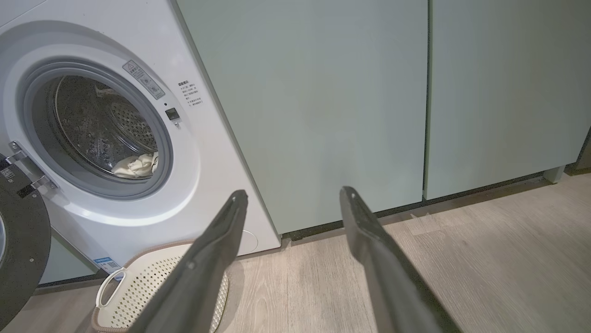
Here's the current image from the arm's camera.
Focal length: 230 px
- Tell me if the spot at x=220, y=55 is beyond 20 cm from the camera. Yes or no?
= Yes
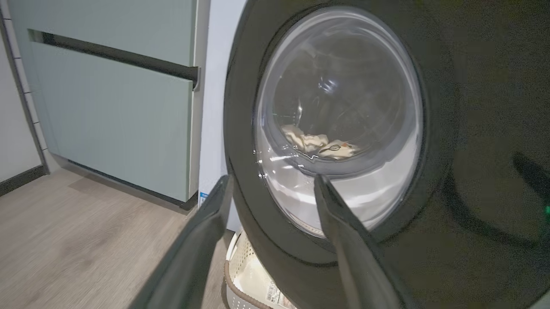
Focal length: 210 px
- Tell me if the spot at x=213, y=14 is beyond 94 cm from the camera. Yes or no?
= No
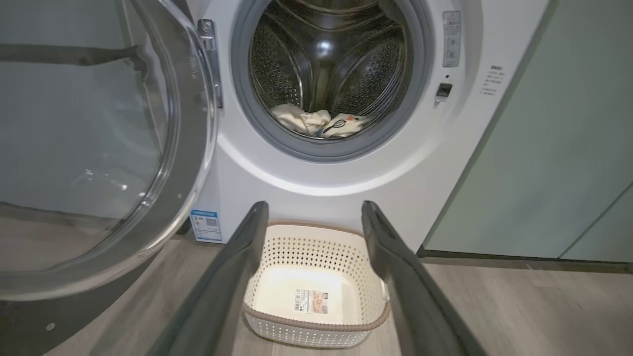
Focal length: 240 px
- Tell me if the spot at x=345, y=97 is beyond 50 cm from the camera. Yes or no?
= Yes
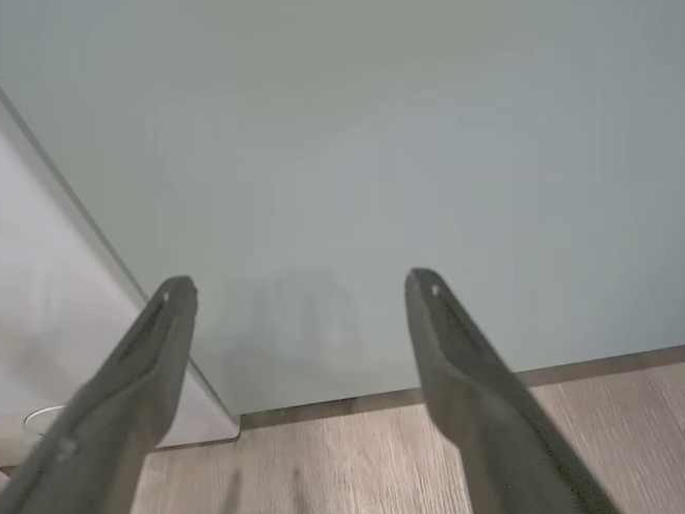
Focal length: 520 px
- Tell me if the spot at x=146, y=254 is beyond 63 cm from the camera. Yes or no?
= No
